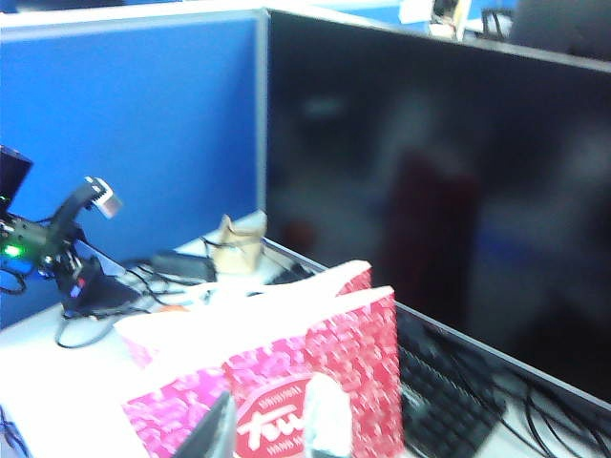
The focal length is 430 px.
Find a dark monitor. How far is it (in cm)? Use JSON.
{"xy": [446, 162], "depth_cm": 47.8}
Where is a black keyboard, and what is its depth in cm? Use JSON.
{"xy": [449, 422], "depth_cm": 57.9}
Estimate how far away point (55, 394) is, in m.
0.628
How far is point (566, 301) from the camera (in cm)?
46.5
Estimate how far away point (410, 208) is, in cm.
53.0
